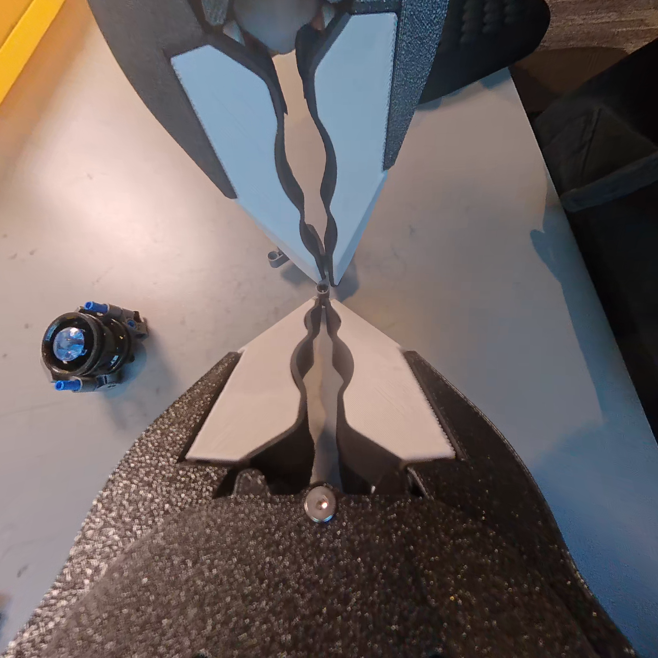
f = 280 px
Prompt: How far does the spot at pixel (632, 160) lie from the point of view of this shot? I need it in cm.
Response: 14.0 cm

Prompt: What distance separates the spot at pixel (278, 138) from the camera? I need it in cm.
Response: 9.5 cm

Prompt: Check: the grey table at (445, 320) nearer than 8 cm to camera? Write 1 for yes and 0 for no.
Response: 0

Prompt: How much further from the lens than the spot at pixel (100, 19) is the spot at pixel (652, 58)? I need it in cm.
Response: 8.4 cm

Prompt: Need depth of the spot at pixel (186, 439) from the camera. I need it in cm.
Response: 6.8 cm

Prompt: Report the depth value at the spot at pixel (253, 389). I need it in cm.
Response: 8.2 cm

